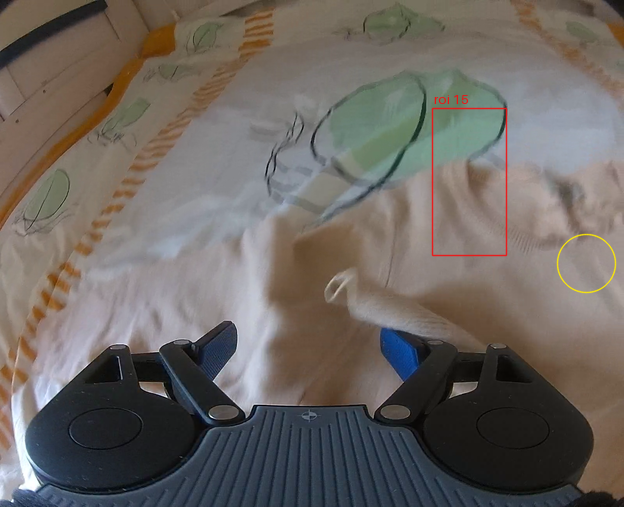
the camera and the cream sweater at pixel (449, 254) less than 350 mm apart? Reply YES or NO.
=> YES
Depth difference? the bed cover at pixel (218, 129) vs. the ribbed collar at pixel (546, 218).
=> 238 mm
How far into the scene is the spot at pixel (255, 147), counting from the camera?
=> 321 mm
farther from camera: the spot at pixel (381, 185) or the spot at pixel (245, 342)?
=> the spot at pixel (381, 185)
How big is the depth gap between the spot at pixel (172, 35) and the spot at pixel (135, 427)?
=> 649 mm
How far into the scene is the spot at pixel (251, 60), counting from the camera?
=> 581 mm
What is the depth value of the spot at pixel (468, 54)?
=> 337 mm
